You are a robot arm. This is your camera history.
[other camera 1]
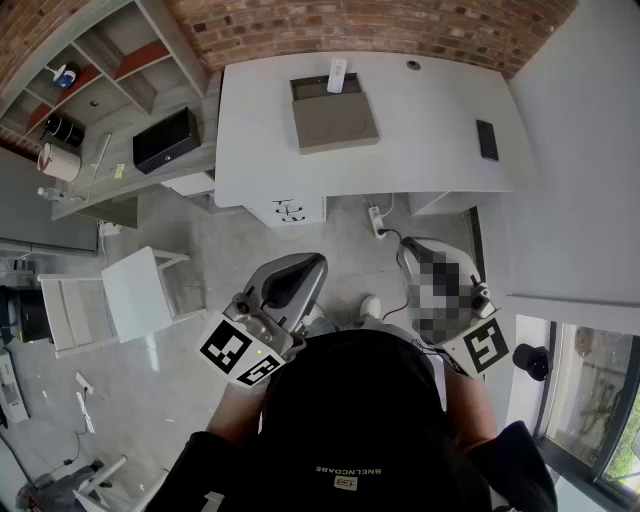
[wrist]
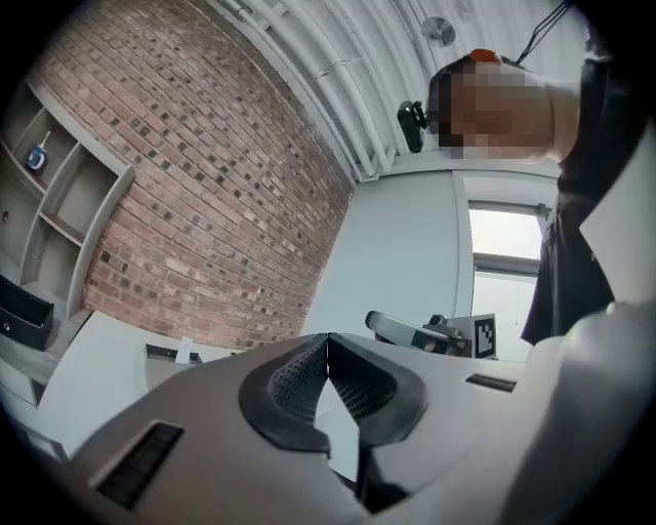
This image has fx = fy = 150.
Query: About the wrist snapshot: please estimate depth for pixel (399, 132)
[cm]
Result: Somewhere near 121 centimetres.
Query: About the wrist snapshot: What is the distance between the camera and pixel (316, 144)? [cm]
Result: 114 centimetres.
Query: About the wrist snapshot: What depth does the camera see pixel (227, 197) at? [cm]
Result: 70 centimetres or so.
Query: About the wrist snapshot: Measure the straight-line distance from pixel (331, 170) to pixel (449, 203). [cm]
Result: Looks like 114 centimetres.
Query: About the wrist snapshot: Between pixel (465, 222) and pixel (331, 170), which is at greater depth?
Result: The more distant is pixel (331, 170).
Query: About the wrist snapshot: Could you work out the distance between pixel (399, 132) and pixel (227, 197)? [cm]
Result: Around 164 centimetres, point to point.
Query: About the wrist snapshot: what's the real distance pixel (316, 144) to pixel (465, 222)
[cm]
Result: About 141 centimetres, straight-line.
